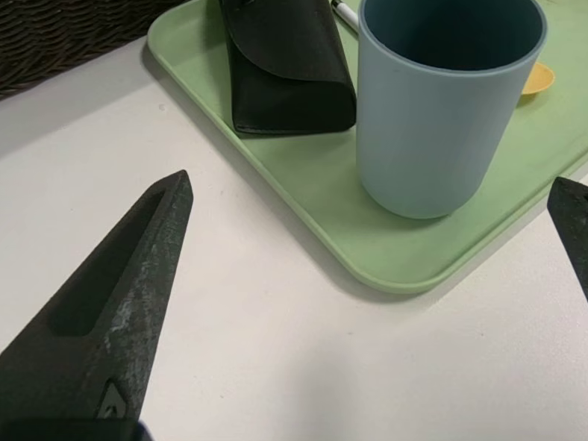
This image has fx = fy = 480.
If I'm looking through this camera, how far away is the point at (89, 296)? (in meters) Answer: 0.084 meters.
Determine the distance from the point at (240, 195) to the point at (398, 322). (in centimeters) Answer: 11.1 centimeters.
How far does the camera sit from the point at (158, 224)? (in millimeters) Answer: 99 millimeters.
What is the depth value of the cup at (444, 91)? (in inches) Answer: 6.7 inches.
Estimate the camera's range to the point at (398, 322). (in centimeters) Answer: 23.0 centimeters.
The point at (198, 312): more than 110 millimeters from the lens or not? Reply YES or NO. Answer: YES.
